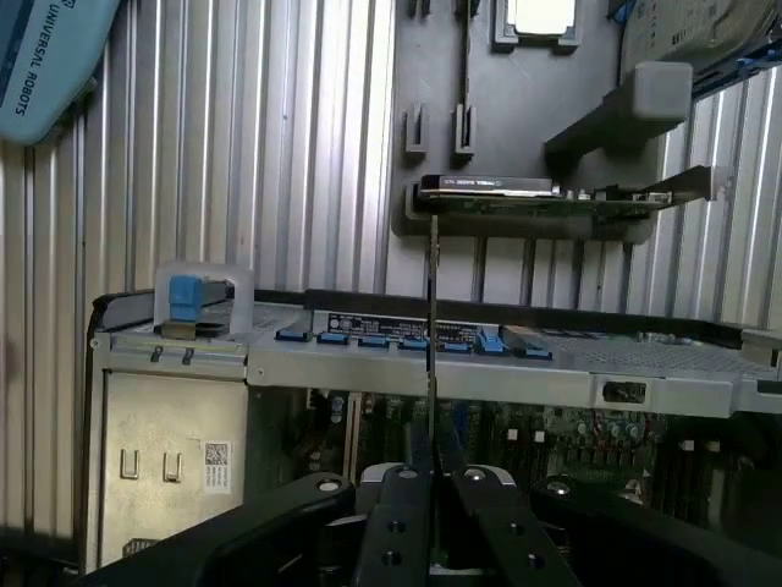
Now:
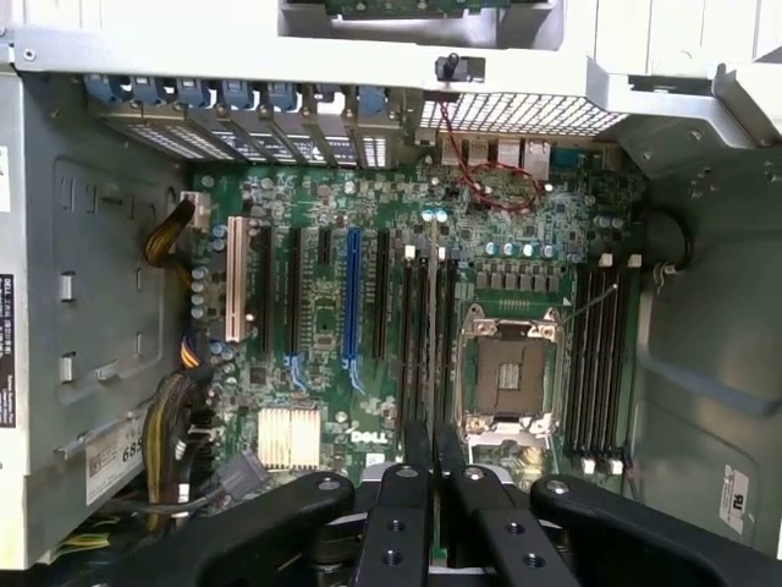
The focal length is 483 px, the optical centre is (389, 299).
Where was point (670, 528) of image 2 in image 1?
on the gripper
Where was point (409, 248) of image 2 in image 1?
[512, 431]
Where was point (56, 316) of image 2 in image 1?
hidden
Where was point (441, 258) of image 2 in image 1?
[538, 439]
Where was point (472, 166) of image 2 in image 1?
hidden
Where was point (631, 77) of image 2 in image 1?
[759, 382]
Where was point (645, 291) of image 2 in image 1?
[719, 467]
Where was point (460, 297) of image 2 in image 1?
[551, 467]
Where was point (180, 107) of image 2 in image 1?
hidden
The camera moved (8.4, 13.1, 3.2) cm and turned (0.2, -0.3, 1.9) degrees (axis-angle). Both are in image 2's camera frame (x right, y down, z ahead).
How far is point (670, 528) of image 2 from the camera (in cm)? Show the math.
Same point in image 1: it moves with the camera, so can't triangulate
Depth: about 8.5 cm
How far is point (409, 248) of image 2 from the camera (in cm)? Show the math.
Same point in image 1: (512, 431)
Lens distortion: small
Corrected for the turn = (512, 431) rotated by (-0.2, 0.3, -1.9) degrees = (519, 429)
Disparity in y = 429 - 248 = 181 px
Pixels from centre = 429 - 299 = 130 px
Depth = (focal length * move down - pixels from centre * move ahead) / disparity = (483 * 13.1 - 130 * 3.2) / 181 = (6327.3 - 416) / 181 = 5911.3 / 181 = 32.7 cm
